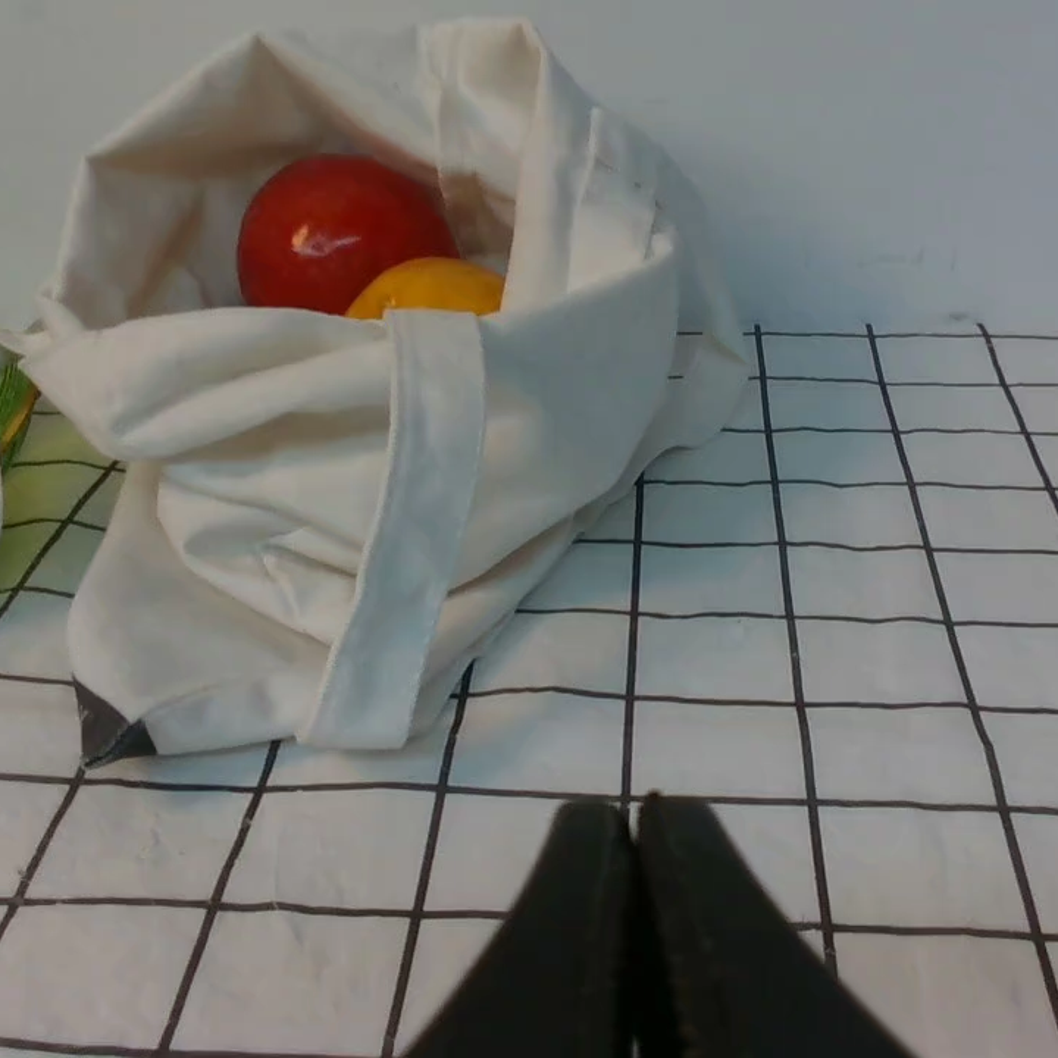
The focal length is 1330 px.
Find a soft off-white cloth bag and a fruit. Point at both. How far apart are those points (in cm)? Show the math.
Soft off-white cloth bag: pixel (381, 465), depth ≈ 38.4 cm
Fruit: pixel (343, 218), depth ≈ 48.4 cm
Gap across the image ≈ 9.9 cm
Depth gap = 48.4 − 38.4 = 10.0 cm
Distance = √(gap across the image² + depth gap²) = √(9.9² + 10.0²) = 14.1 cm
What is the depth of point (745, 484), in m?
0.50
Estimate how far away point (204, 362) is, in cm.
38.6
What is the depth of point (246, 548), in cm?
40.9
